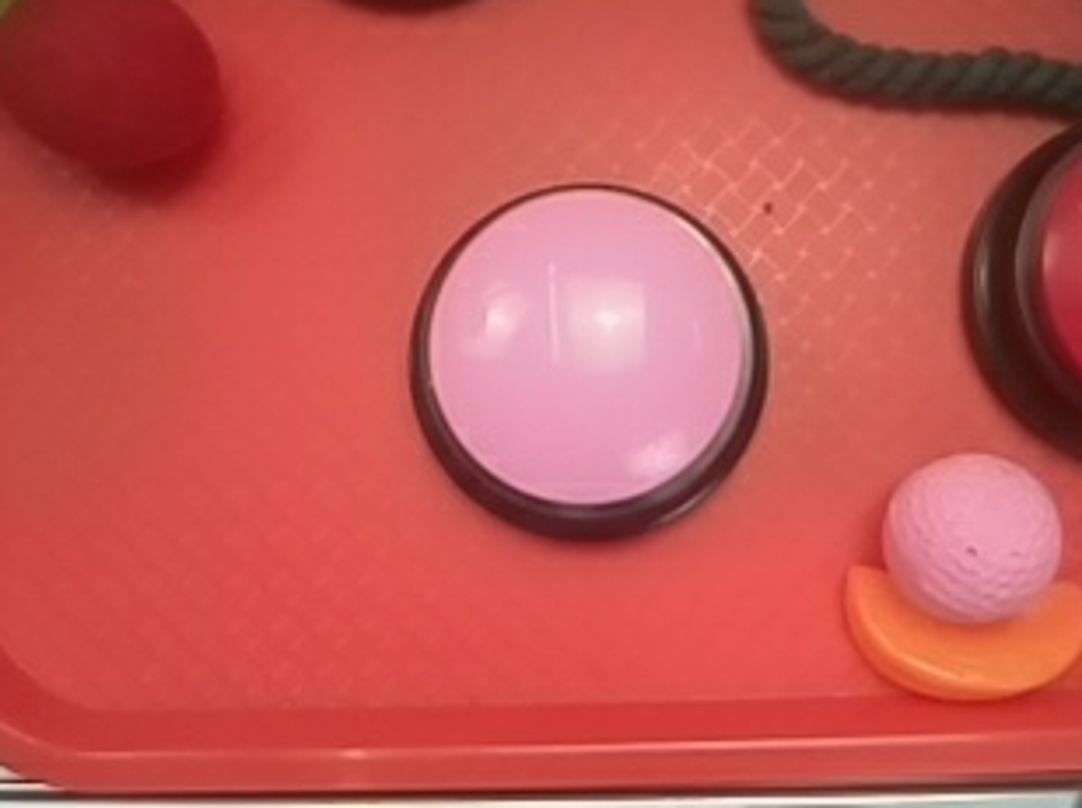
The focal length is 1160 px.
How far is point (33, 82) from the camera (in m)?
0.261
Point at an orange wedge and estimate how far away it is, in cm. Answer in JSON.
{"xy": [964, 641], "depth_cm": 27.2}
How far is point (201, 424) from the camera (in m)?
0.286
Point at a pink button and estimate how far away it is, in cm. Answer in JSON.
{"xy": [586, 358], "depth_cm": 25.4}
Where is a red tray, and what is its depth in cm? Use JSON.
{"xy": [201, 683], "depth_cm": 28.3}
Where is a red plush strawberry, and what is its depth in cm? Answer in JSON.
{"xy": [106, 68], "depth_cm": 26.0}
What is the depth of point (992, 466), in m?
0.261
